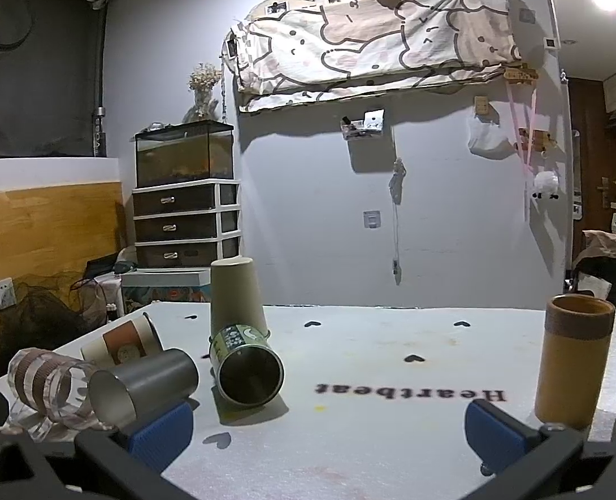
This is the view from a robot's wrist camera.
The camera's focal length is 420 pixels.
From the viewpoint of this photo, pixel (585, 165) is 2.84 m away.
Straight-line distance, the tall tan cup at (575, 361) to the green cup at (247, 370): 0.33 m.
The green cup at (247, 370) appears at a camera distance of 0.44 m.
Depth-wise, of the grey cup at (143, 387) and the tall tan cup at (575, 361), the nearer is the tall tan cup.
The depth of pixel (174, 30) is 1.47 m.
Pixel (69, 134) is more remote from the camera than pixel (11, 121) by 0.29 m.
